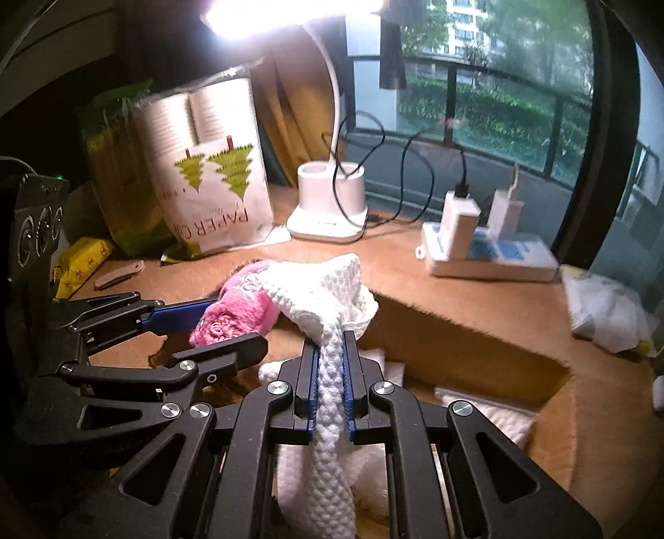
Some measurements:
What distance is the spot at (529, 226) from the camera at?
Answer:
35.9 cm.
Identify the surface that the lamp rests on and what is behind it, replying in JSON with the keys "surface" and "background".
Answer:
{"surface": "brown tabletop", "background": "window with greenery outside"}
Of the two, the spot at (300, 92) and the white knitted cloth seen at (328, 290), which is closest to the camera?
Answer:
The white knitted cloth seen at (328, 290).
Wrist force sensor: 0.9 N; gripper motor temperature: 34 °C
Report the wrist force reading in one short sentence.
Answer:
The wrist force sensor reads 0.9 N.
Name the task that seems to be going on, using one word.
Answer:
Sorting
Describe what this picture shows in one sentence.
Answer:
Black gripper jaws hold a white knitted cloth above an open cardboard box, while another gripper is near a pink fabric item, with a lamp, a power strip and a pack of paper rolls by a window.
